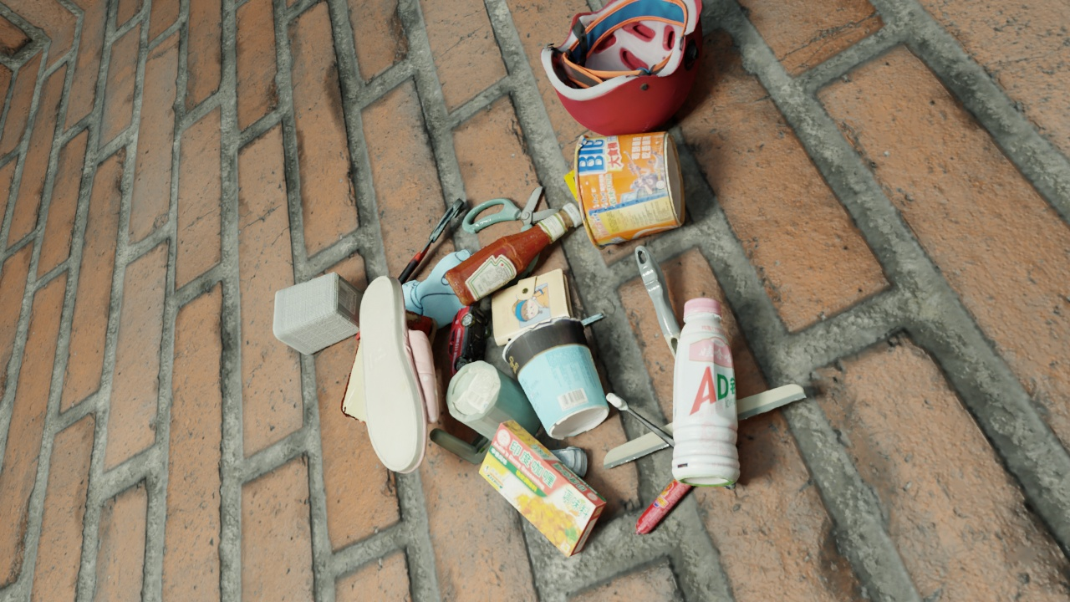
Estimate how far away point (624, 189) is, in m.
0.93
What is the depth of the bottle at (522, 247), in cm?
106.3
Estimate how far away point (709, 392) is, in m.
0.78
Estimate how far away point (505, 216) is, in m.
1.13
